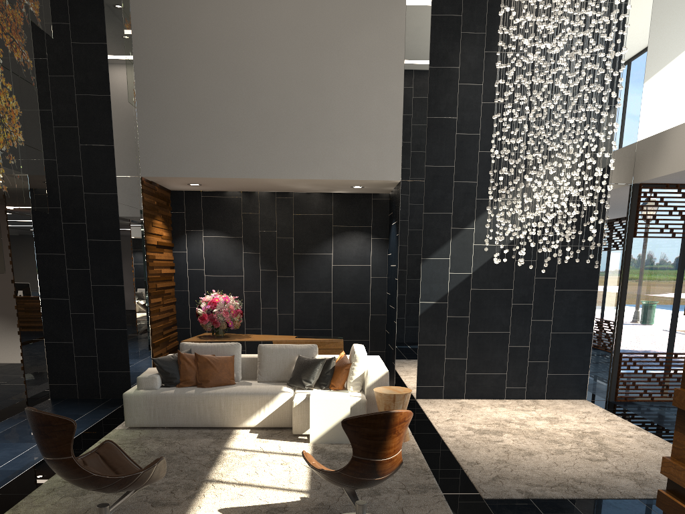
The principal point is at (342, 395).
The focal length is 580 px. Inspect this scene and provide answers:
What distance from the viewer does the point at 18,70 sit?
509 centimetres

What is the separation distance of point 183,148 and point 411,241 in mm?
3027

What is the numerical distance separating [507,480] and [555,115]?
3.80 meters

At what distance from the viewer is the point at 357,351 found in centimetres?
616

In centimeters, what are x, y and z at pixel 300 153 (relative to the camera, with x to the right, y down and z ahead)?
(-52, -297, 709)

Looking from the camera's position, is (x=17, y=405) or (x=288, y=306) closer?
(x=17, y=405)

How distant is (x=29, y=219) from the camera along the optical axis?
282 inches

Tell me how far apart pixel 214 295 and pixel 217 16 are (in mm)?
3308

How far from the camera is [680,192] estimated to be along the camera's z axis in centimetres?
720

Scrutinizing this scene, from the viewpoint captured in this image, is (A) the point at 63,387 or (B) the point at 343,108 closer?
(B) the point at 343,108

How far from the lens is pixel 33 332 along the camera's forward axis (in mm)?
7466

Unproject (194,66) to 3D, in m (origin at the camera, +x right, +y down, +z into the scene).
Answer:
(-1.75, -3.90, 6.84)

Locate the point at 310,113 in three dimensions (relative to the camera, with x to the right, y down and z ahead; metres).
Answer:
(-0.39, -3.42, 6.99)

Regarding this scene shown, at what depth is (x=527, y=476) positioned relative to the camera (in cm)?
493

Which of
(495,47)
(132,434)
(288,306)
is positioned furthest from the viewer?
(288,306)

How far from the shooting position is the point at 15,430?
6164 mm

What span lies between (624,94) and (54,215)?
23.5 ft

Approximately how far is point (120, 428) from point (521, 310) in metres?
5.15

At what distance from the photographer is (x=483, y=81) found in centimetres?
697

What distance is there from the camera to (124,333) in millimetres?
7505

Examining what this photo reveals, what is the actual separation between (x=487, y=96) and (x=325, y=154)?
2.08 m

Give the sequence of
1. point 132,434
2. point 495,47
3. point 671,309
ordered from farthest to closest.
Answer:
point 671,309, point 495,47, point 132,434

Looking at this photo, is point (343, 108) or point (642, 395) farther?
point (642, 395)
